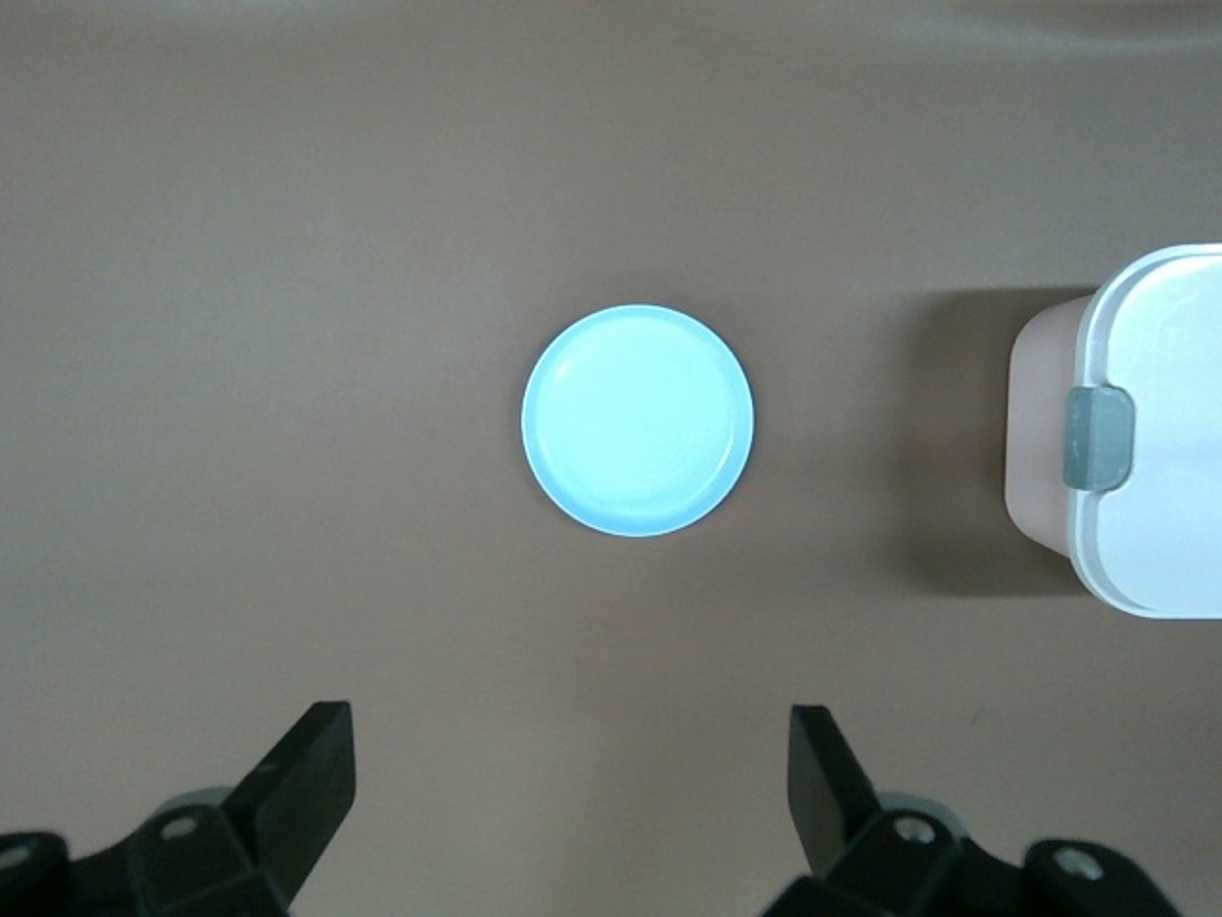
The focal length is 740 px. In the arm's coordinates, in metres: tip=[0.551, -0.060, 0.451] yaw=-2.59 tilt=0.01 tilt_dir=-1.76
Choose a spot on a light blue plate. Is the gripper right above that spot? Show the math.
Light blue plate: at (638, 415)
Spot straight below the gripper: (600, 500)
Offset right in the image ~ 0.033 m
Offset up in the image ~ 0.069 m
Image right, in the arm's axes = (cos(yaw), sin(yaw)) = (cos(-2.59), sin(-2.59)) = (-0.852, -0.524)
Image up, in the arm's axes = (-sin(yaw), cos(yaw)) = (0.524, -0.852)
Move = offset right * image right + offset up * image up = 0.033 * (-0.852, -0.524) + 0.069 * (0.524, -0.852) = (0.008, -0.076) m
Goal = tip + move = (0.551, -0.060) + (0.008, -0.076) = (0.559, -0.136) m
Distance to move = sqrt(0.008**2 + (-0.076)**2) = 0.076 m
Lined up (within 0.02 m)? 0.076 >= 0.02, so no
